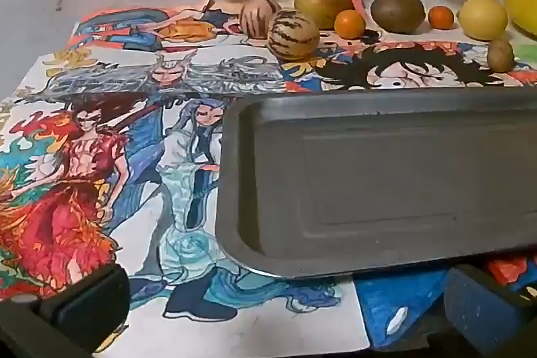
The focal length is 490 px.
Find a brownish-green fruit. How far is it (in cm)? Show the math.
Location: (399, 13)
Endpoints: (371, 6), (424, 18)
Apparent size = √((424 - 371)² + (18 - 6)²) = 54 px
True size ≈ 6.6 cm
Distance = focal length × true size / apparent size = 490 × 6.6 / 54 = 59.9 cm
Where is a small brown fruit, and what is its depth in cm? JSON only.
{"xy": [499, 55], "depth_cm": 47.5}
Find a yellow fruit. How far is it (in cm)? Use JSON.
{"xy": [484, 19], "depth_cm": 54.5}
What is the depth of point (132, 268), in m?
0.24
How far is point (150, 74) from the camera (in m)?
0.46
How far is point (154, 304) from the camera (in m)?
0.22
